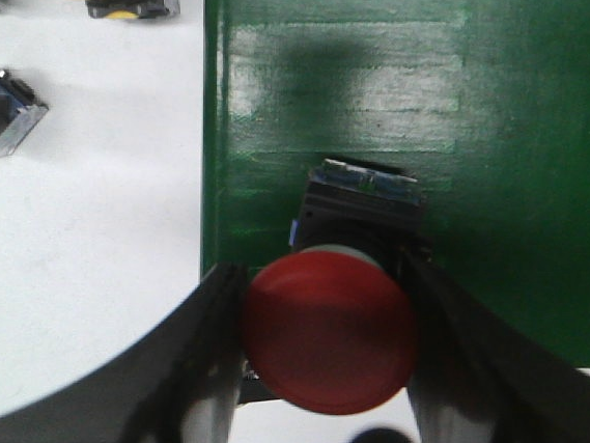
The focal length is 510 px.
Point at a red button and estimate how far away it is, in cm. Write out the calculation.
Location: (329, 323)
Endpoints: (243, 333), (416, 333)
Apparent size = 416 - 243 = 173 px
Real size ≈ 3.7 cm
Depth = focal length * real size / apparent size = 510 * 3.7 / 173 = 10.9 cm
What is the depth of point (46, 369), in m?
0.278
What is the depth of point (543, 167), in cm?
18.3
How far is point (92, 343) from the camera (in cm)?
27.4
